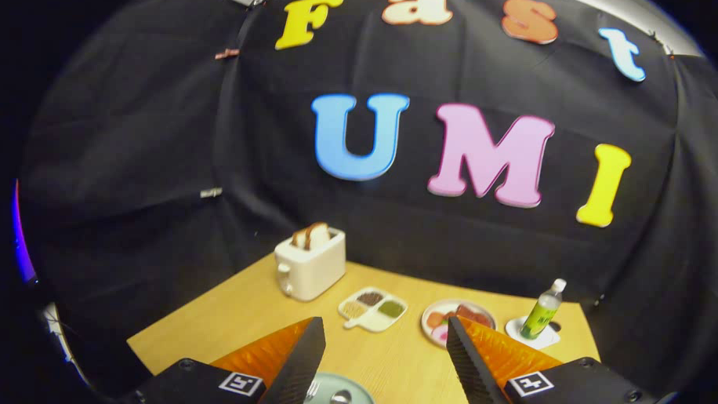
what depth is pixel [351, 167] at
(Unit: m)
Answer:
I'd say 0.836m.
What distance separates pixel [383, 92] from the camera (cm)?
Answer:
Its depth is about 72.2cm.
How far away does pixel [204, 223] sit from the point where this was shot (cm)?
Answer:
About 98.0cm.
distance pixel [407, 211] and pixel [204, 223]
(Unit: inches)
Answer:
I'd say 33.6in.
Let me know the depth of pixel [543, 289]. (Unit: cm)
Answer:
Estimated at 67.2cm.
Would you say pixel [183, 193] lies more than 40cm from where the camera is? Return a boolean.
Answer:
true
